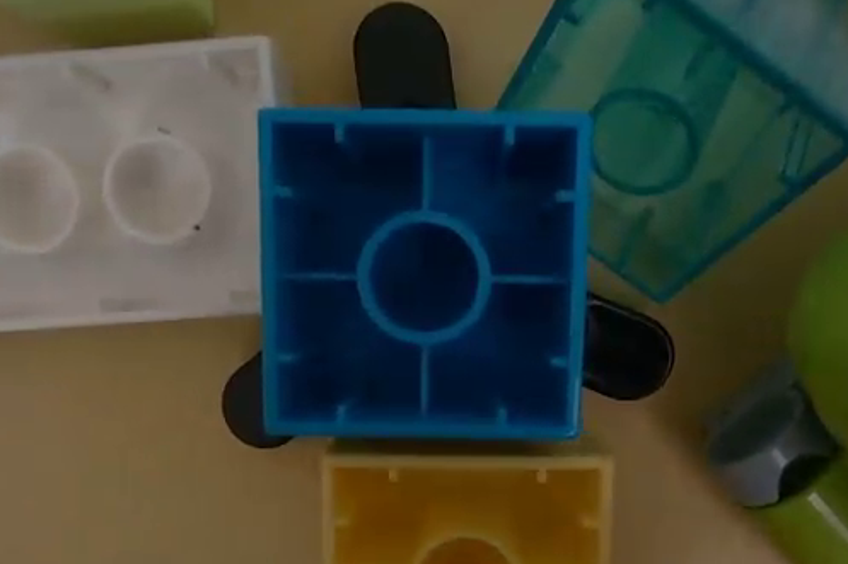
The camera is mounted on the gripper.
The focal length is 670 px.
will need to grip the blue block at (425, 273), how wide is it
Answer in a sentence. It's about 3.2 cm across.
Give the 3D distance separating the blue block at (425, 273) and the long white block at (86, 184). Answer in a sentence. That's roughly 4.4 cm.
Range to the blue block at (425, 273)? Tell me briefly. Close to 7.1 cm.
